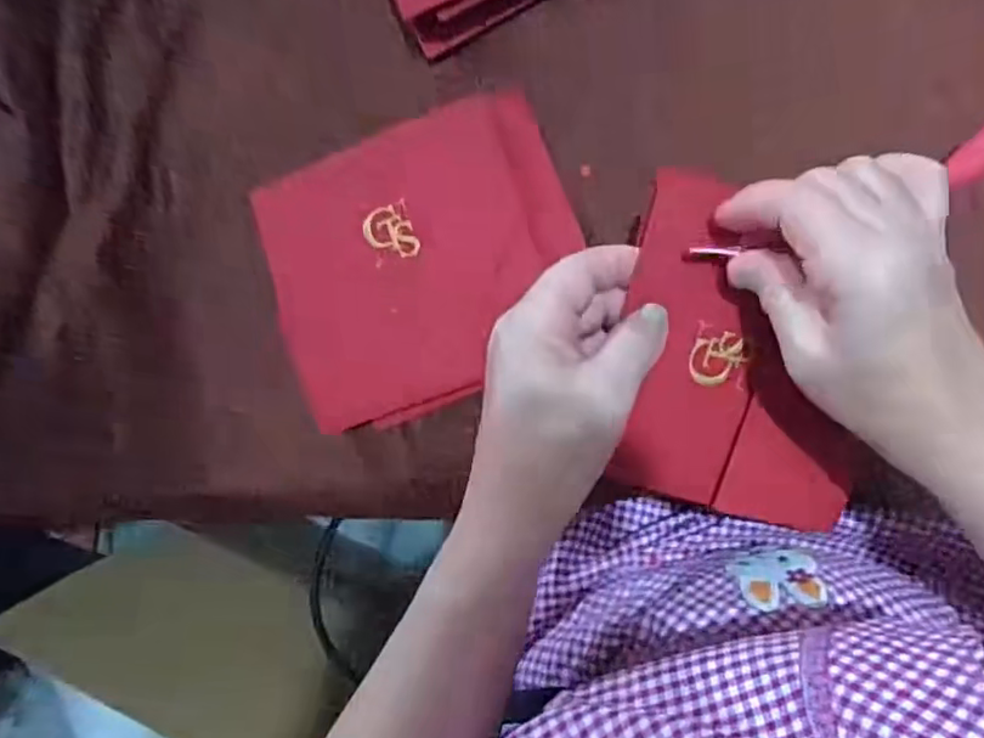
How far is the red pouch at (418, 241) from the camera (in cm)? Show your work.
Edges: (281, 330), (574, 212)
Real span ≈ 16.6 cm
Apparent span = sqrt((574 - 281)^2 + (330 - 212)^2) = 316 px
Focal length ≈ 730 px
Depth = focal length * real span / apparent span = 730 * 16.6 / 316 = 38.3 cm
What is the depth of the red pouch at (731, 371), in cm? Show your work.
Edges: (729, 186), (731, 517)
Real span ≈ 15.3 cm
Apparent span = sqrt((731 - 729)^2 + (517 - 186)^2) = 331 px
Depth = focal length * real span / apparent span = 730 * 15.3 / 331 = 33.7 cm
